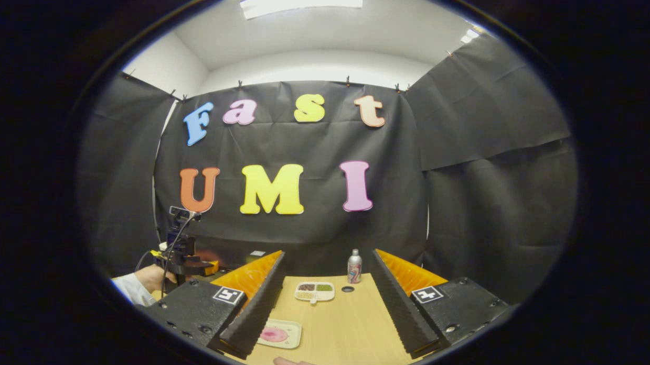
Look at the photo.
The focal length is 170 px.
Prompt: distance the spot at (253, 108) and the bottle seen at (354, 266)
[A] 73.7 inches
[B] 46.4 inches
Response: B

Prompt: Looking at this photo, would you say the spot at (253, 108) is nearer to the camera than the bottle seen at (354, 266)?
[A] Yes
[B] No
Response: B

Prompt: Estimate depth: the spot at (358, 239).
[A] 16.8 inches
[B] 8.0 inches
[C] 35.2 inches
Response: C

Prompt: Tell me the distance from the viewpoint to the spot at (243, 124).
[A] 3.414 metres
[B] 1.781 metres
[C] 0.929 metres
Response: C

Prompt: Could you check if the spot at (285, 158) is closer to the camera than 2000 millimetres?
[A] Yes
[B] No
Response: A

